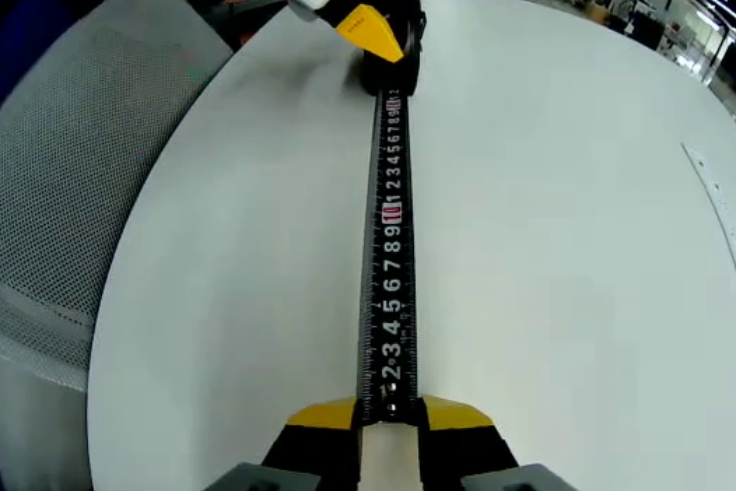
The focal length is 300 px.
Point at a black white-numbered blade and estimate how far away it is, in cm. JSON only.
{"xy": [388, 336], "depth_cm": 12.1}
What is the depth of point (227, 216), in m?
0.177
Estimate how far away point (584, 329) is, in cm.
13.3
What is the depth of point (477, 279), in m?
0.150
